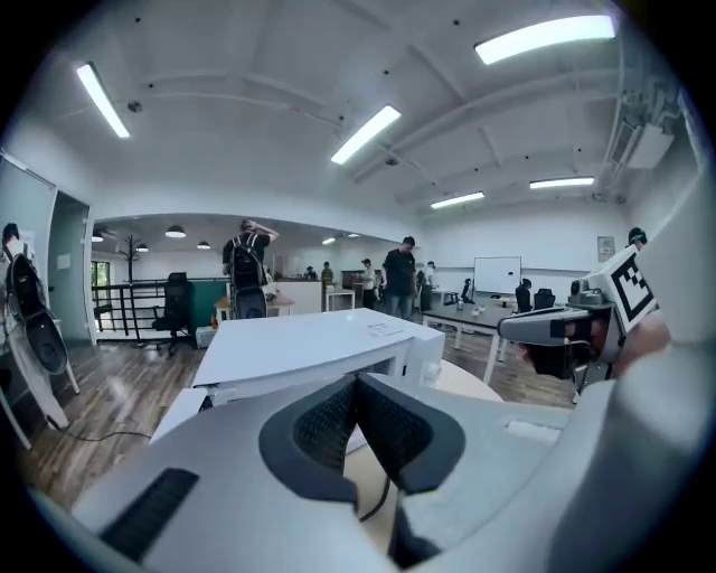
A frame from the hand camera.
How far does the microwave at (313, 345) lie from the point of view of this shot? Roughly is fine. 32 cm
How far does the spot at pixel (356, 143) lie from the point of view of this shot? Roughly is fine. 187 cm
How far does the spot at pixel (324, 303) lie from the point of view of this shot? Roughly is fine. 370 cm
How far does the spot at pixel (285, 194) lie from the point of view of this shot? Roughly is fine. 299 cm
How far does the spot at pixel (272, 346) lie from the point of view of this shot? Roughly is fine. 30 cm
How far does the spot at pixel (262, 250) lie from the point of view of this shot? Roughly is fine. 171 cm
